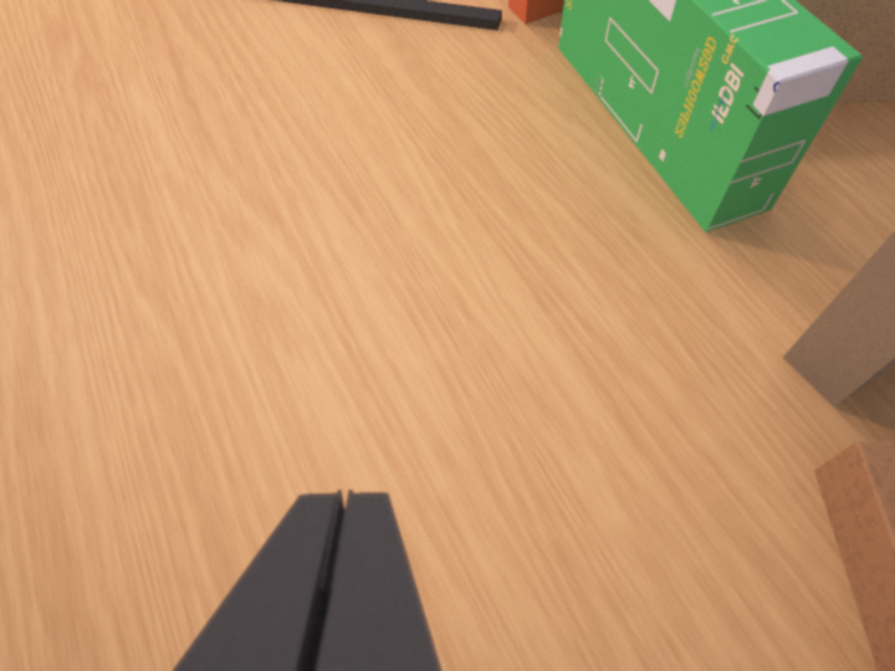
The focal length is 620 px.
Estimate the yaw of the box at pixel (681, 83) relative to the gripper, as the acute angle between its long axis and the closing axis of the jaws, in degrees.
about 69°

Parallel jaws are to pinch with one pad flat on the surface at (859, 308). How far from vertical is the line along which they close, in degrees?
about 90°

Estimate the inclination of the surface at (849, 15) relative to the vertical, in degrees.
about 0°

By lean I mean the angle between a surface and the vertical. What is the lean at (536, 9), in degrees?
about 0°

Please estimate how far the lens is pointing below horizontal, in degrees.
about 59°

